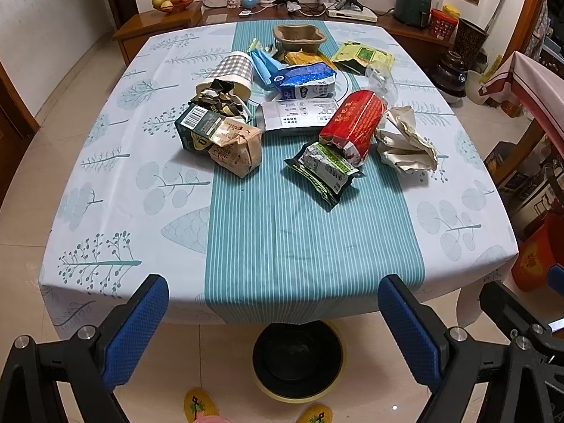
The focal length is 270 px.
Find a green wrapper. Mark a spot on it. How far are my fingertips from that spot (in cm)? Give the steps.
Where the fingertips would meet: at (270, 273), depth ≈ 13.1 cm
Green wrapper: at (326, 171), depth ≈ 29.5 cm
Forward = object depth - fingertip depth = 29.5 - 13.1 = 16.4 cm
Right of the fingertips ≈ 6.3 cm
Down from the fingertips ≈ -7.2 cm
Total distance = √(forward² + right² + down²) = √(16.4² + 6.3² + (-7.2)²) = 19.0 cm
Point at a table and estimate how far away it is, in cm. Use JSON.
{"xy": [100, 214], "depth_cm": 28.6}
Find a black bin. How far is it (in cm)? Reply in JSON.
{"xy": [298, 361], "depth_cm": 70.2}
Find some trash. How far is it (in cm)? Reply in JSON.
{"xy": [302, 115], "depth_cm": 33.2}
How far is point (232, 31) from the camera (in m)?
0.54
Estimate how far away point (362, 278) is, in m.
0.24
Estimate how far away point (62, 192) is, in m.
1.12
